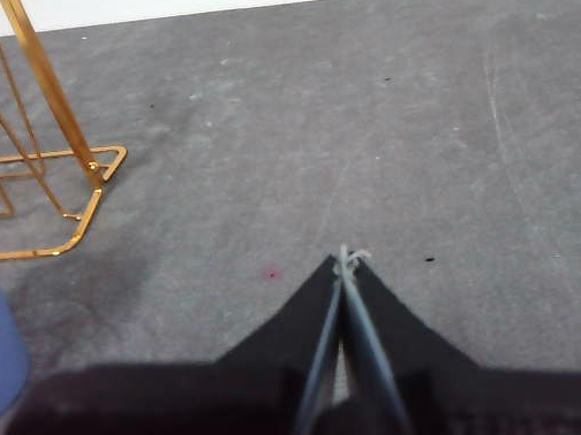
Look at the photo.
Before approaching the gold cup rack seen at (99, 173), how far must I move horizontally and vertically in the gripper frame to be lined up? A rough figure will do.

7 inches left, then 3 inches down.

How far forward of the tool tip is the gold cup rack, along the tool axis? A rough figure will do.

9 inches.

